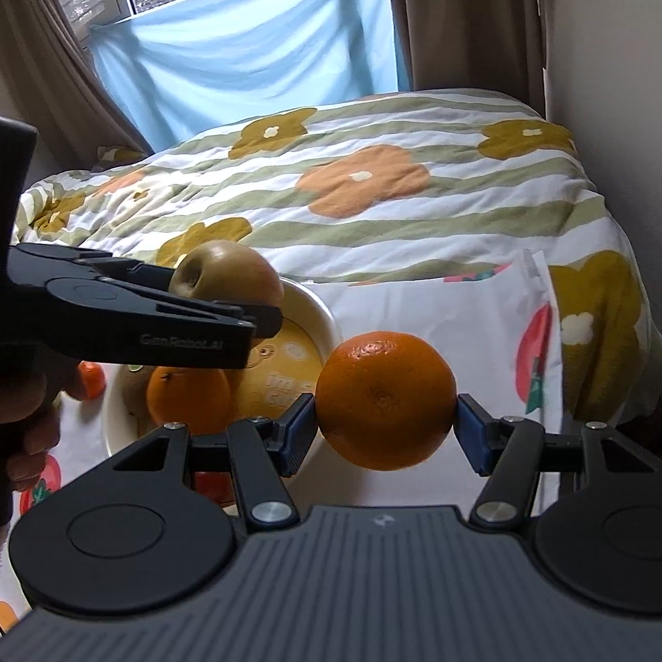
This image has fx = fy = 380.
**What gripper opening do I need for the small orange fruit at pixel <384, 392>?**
4.8 centimeters

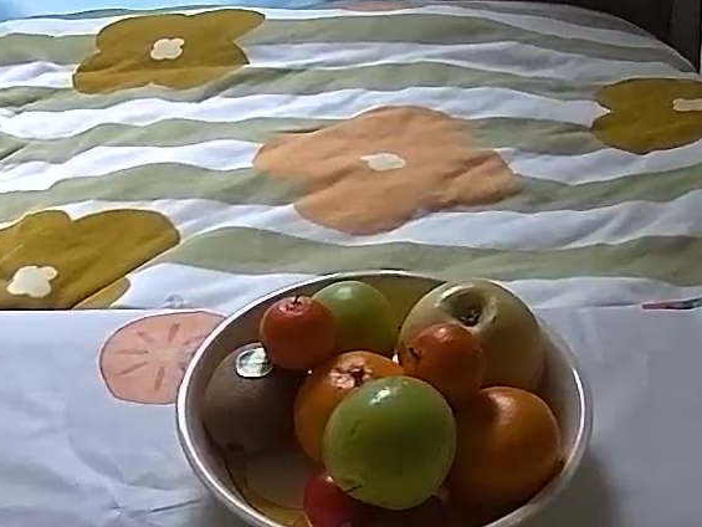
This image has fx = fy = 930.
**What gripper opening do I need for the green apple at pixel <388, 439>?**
5.3 centimeters

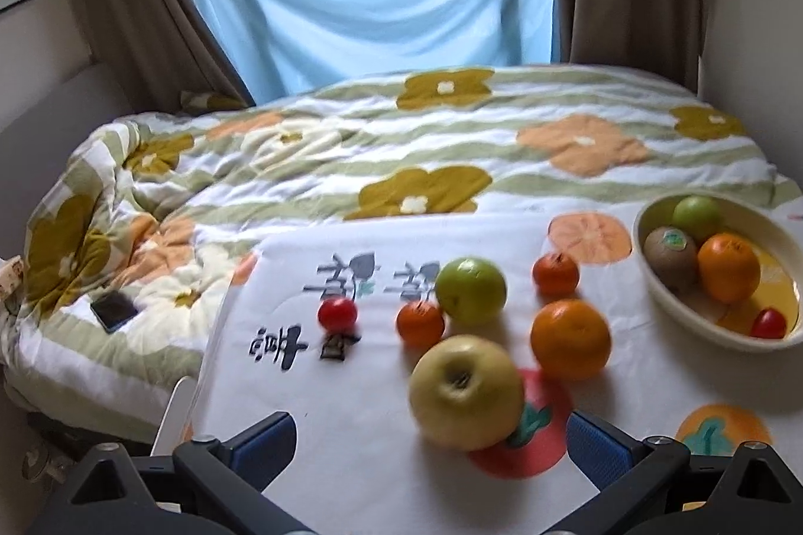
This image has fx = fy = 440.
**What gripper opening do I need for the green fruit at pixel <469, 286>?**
5.3 centimeters

